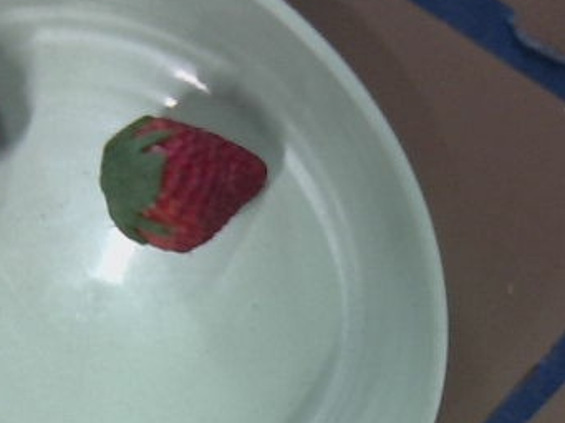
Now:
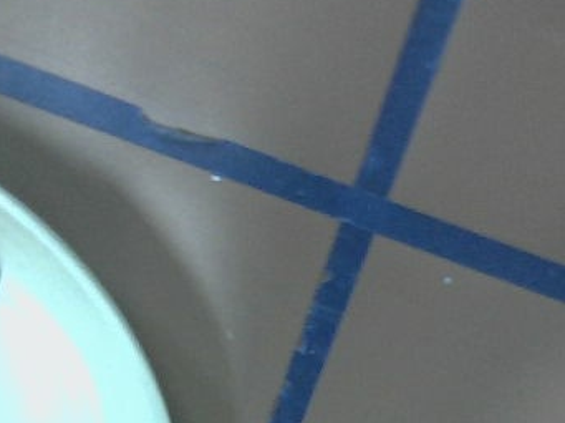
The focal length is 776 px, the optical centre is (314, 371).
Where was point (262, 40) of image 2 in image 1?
out of view
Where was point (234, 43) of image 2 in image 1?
out of view
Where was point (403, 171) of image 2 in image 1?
out of view
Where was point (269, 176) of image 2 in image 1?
out of view
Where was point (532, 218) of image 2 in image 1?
out of view
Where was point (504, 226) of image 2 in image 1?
out of view
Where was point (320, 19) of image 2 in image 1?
out of view
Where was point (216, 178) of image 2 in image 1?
out of view
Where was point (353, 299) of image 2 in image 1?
out of view
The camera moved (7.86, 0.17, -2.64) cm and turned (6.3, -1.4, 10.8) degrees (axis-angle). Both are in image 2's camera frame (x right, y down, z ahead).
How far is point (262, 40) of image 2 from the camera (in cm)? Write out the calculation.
Match in image 1: out of view, so can't triangulate
Depth by eye ≈ 19.2 cm
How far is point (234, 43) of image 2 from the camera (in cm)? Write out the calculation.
Match in image 1: out of view, so can't triangulate
Depth by eye ≈ 19.3 cm
